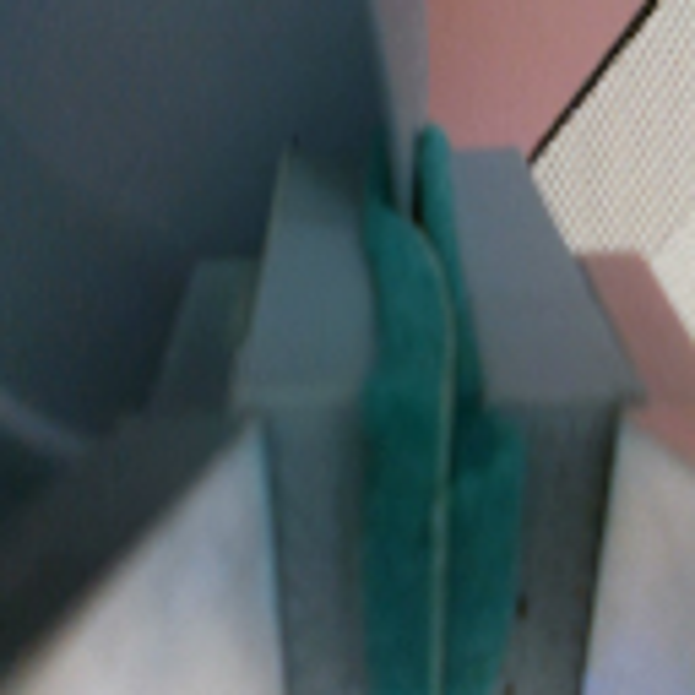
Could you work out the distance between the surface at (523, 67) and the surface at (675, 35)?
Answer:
~2 inches
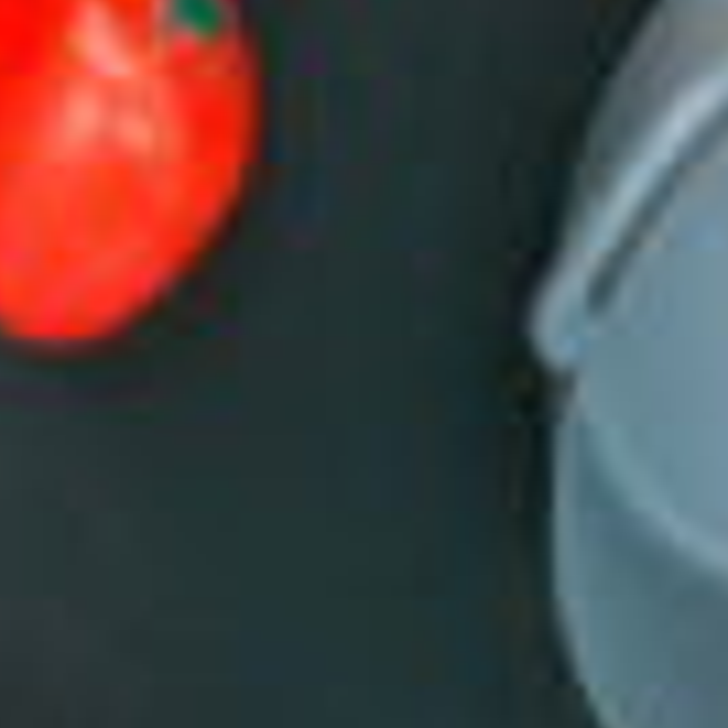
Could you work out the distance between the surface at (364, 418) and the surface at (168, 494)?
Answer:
~2 inches
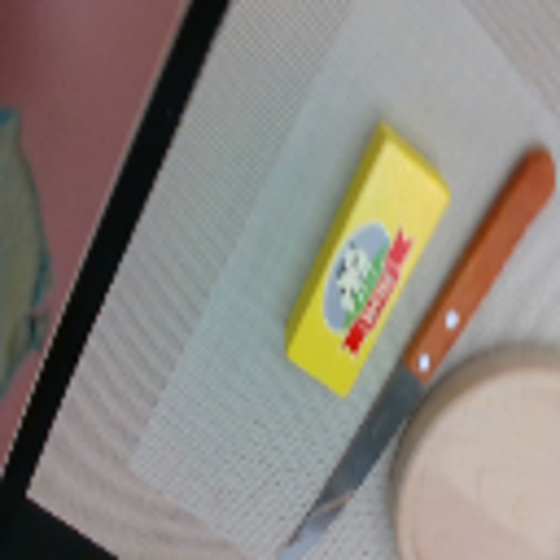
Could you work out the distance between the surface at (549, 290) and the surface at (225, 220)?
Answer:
~6 inches
